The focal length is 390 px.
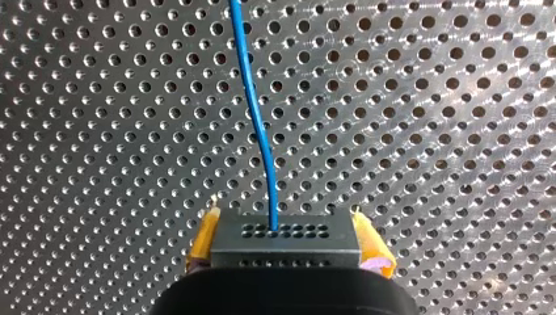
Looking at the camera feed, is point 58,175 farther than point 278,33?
Yes

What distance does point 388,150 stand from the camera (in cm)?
29.4

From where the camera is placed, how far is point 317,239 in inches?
4.20

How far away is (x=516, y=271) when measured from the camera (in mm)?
322

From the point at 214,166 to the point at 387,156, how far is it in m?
0.135

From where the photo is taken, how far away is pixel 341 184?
1.017 feet

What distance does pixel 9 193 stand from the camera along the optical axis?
0.356 meters

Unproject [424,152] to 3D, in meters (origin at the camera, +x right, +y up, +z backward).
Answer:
(0.106, 0.012, -0.291)

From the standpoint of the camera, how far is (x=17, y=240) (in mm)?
378

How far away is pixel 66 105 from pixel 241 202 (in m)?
0.158

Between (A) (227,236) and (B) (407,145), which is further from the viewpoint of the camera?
(B) (407,145)

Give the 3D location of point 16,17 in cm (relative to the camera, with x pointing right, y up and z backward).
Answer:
(-19.3, 11.1, -28.9)

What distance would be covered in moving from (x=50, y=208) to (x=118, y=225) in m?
0.065

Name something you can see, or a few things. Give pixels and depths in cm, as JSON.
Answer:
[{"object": "perforated table", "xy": [425, 131], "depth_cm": 28.5}, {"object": "connector", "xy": [285, 239], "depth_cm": 10.7}]

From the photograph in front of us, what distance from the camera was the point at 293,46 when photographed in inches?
10.73

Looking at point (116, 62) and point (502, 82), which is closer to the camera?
point (502, 82)

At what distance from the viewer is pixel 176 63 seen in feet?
0.944

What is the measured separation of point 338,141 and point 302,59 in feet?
0.215
